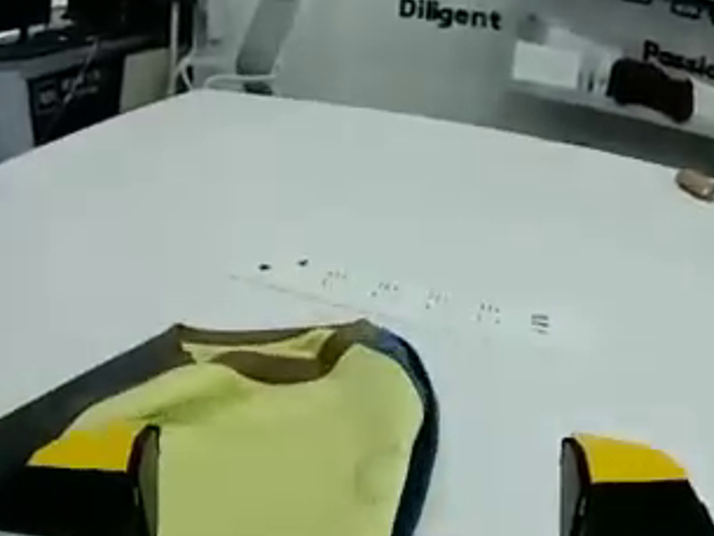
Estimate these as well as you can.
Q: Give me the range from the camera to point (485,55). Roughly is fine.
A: Roughly 2.26 m.
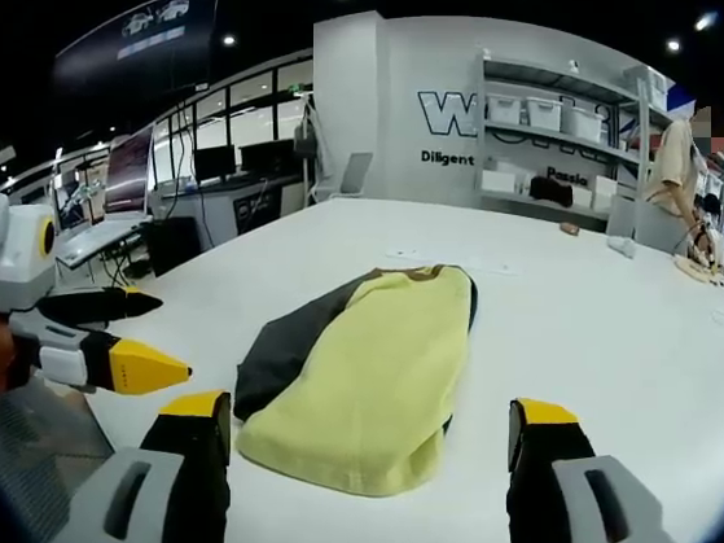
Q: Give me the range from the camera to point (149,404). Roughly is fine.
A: Roughly 0.21 m.
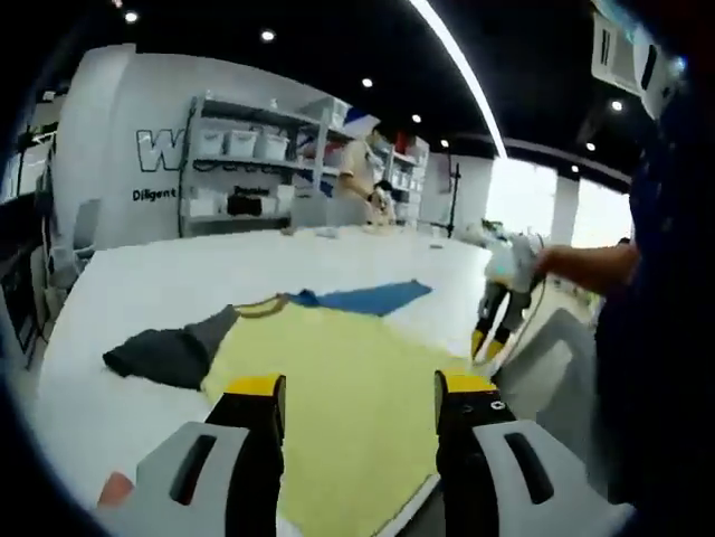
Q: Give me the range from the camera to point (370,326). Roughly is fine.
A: Roughly 0.46 m.
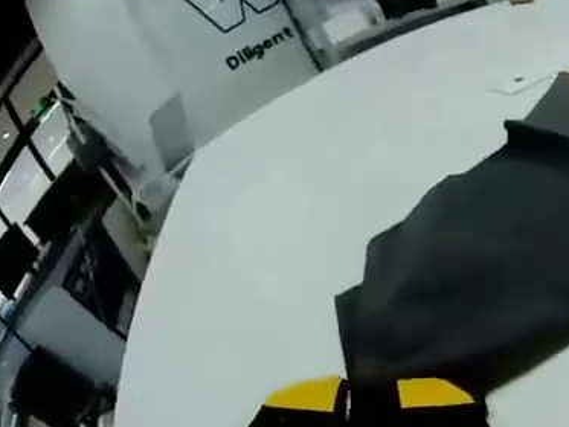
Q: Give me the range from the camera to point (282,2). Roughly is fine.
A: Roughly 2.05 m.
